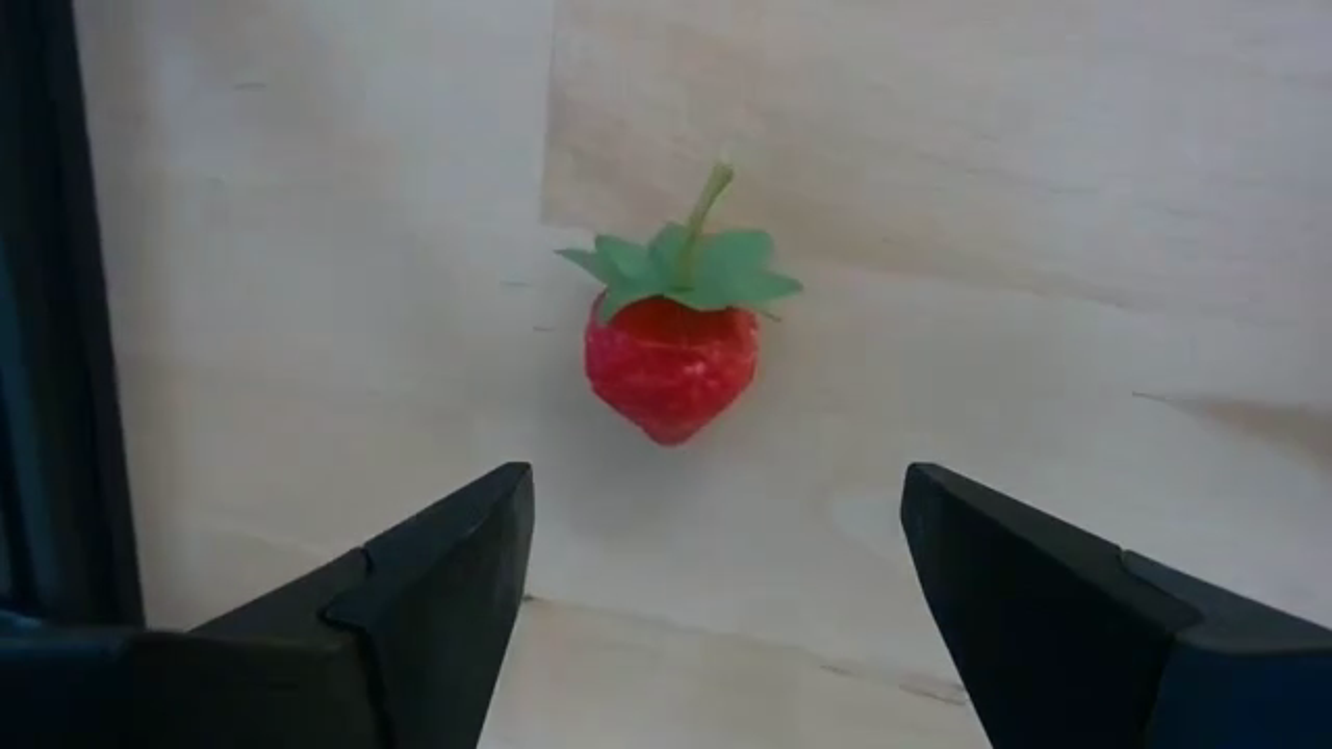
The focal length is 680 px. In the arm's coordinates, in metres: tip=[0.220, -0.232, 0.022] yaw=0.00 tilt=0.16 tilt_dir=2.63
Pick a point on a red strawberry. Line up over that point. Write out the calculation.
Red strawberry: pixel (673, 323)
Spot straight below the gripper: (742, 428)
Offset right in the image: about -0.011 m
Offset up in the image: about 0.028 m
Image right, in the arm's axes = (cos(yaw), sin(yaw)) = (cos(0.00), sin(0.00)) = (1.000, 0.000)
Image up, in the arm's axes = (-sin(yaw), cos(yaw)) = (0.000, 1.000)
Move = offset right * image right + offset up * image up = -0.011 * (1.000, 0.000) + 0.028 * (0.000, 1.000) = (-0.011, 0.028) m
Target = tip + move = (0.220, -0.232) + (-0.011, 0.028) = (0.209, -0.204) m
Length of the move = sqrt((-0.011)^2 + 0.028^2) = 0.030 m
Lined up to begin with (within 0.02 m)? 0.030 >= 0.02, so no
